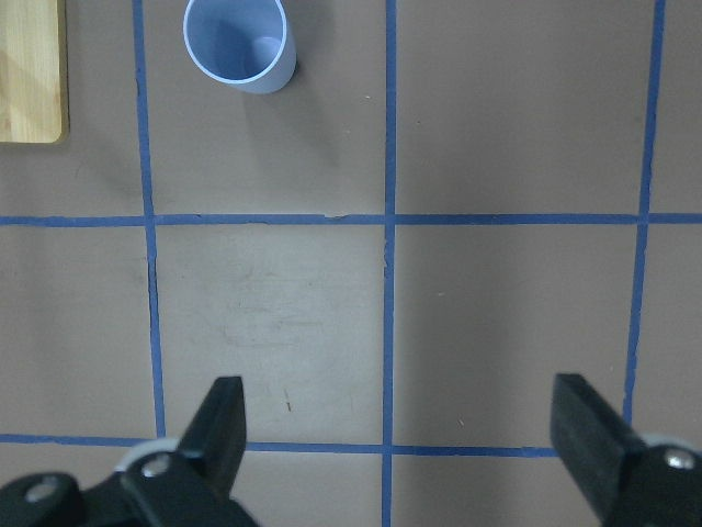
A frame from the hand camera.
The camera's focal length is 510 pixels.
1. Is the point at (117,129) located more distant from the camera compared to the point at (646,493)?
Yes
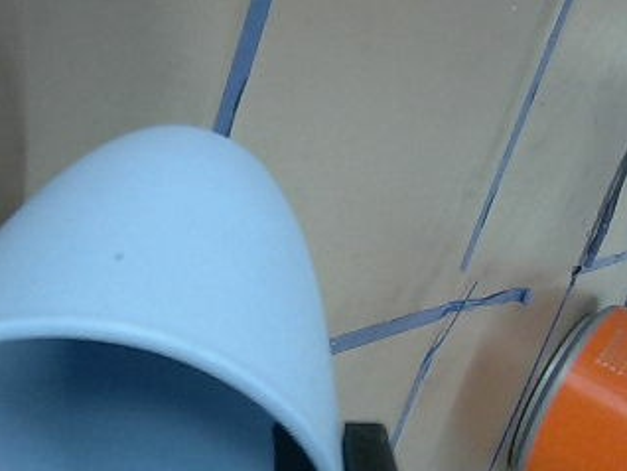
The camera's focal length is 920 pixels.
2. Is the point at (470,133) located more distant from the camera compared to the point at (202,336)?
Yes
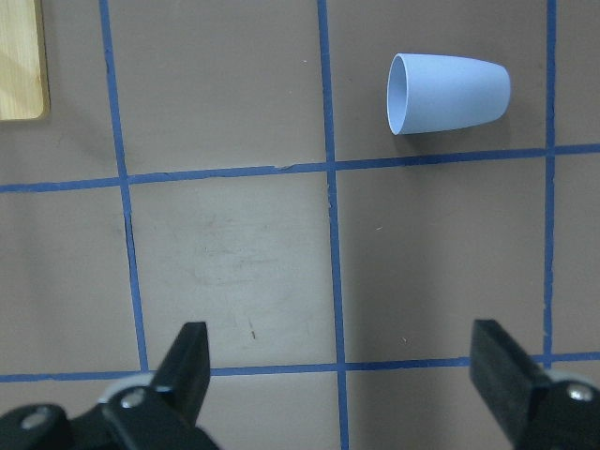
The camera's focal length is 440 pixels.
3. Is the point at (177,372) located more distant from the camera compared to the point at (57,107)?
No
